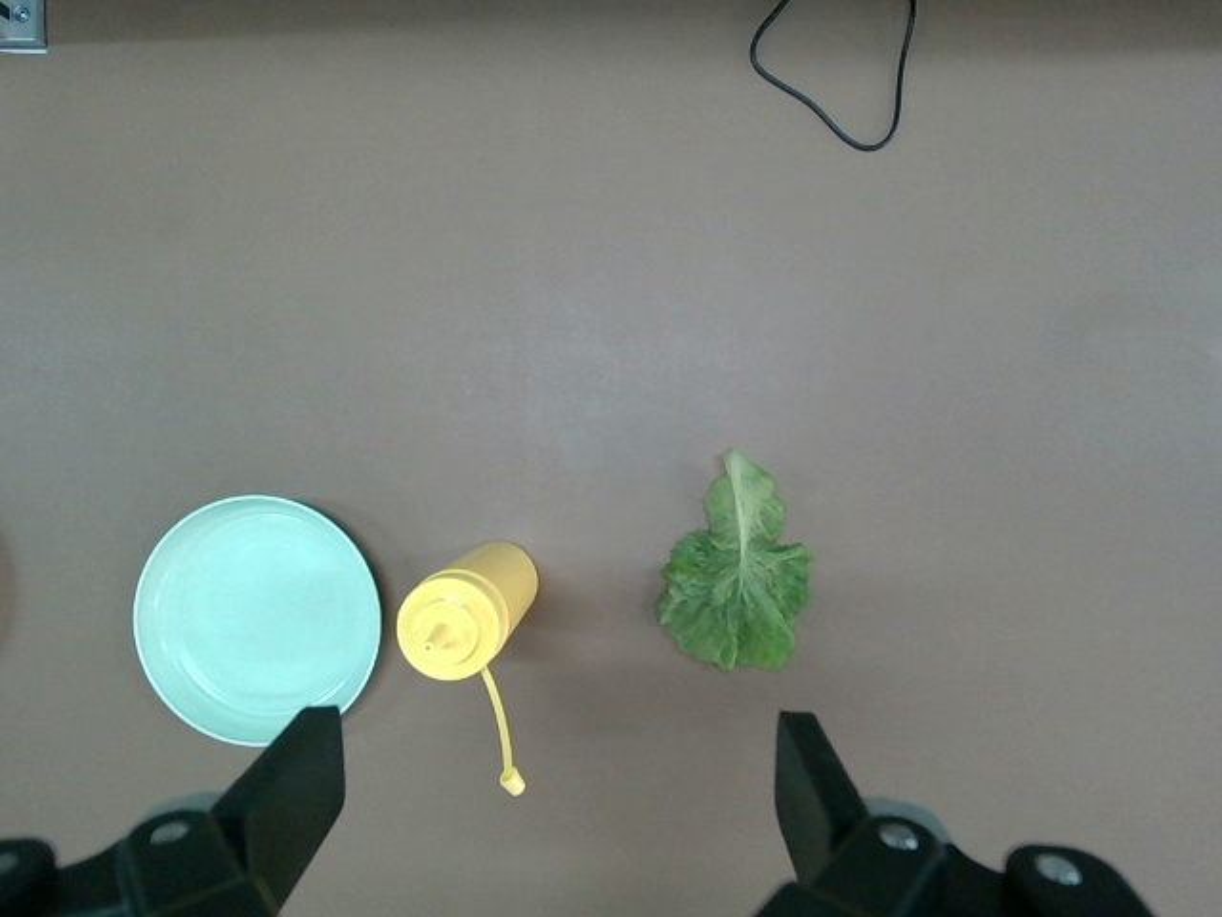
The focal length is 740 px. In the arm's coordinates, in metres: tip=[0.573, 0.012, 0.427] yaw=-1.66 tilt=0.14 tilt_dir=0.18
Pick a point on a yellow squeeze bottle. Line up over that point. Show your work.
Yellow squeeze bottle: at (461, 616)
Spot straight below the gripper: (618, 546)
Gap right in the picture ≈ -0.086 m
Gap up in the picture ≈ -0.023 m
Picture right, in the arm's axes = (cos(yaw), sin(yaw)) = (cos(-1.66), sin(-1.66)) = (-0.089, -0.996)
Picture up, in the arm's axes = (-sin(yaw), cos(yaw)) = (0.996, -0.089)
Move = gap right × picture right + gap up × picture up = -0.086 × (-0.089, -0.996) + (-0.023) × (0.996, -0.089) = (-0.015, 0.088) m
Goal = tip + move = (0.573, 0.012) + (-0.015, 0.088) = (0.558, 0.100) m
Distance to move = √((-0.015)² + 0.088²) = 0.089 m
Lined up to begin with (within 0.02 m)? 0.089 ≥ 0.02, so no
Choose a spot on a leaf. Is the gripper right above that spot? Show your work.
Leaf: at (732, 602)
Spot straight below the gripper: (618, 546)
Gap right in the picture ≈ 0.088 m
Gap up in the picture ≈ -0.044 m
Picture right, in the arm's axes = (cos(yaw), sin(yaw)) = (cos(-1.66), sin(-1.66)) = (-0.089, -0.996)
Picture up, in the arm's axes = (-sin(yaw), cos(yaw)) = (0.996, -0.089)
Move = gap right × picture right + gap up × picture up = 0.088 × (-0.089, -0.996) + (-0.044) × (0.996, -0.089) = (-0.052, -0.084) m
Goal = tip + move = (0.573, 0.012) + (-0.052, -0.084) = (0.521, -0.072) m
Distance to move = √((-0.052)² + (-0.084)²) = 0.099 m
Lined up (within 0.02 m)? 0.099 ≥ 0.02, so no
